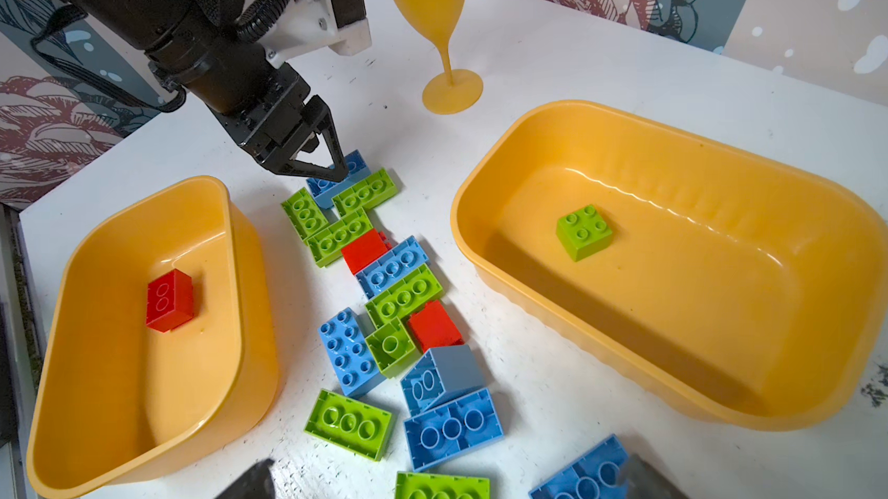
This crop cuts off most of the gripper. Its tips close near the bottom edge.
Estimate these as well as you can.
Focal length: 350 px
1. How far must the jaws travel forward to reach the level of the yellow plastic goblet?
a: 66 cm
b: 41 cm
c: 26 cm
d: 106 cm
b: 41 cm
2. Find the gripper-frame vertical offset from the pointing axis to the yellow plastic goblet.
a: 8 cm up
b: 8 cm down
a: 8 cm up
